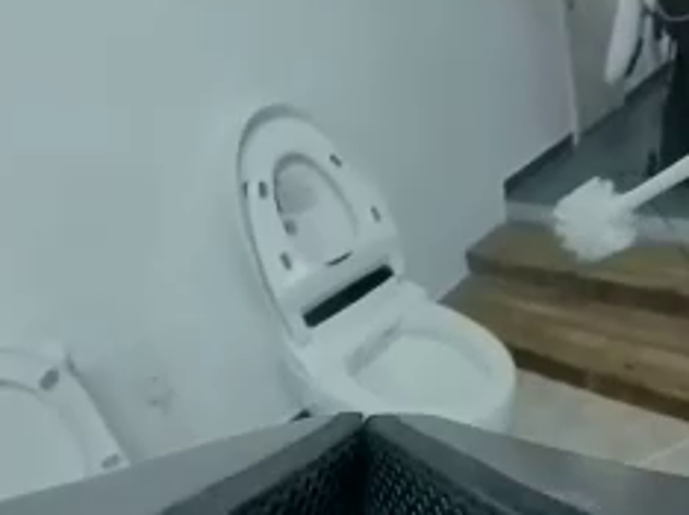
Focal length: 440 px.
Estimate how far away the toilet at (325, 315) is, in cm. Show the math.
Real size ≈ 42.8 cm
Endpoints: (282, 350), (402, 255)
Apparent size = √((402 - 282)² + (350 - 255)²) = 153 px
Depth = focal length × real size / apparent size = 440 × 42.8 / 153 = 123.1 cm
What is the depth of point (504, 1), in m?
1.975
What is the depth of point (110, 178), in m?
0.969
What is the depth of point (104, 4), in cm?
91.6
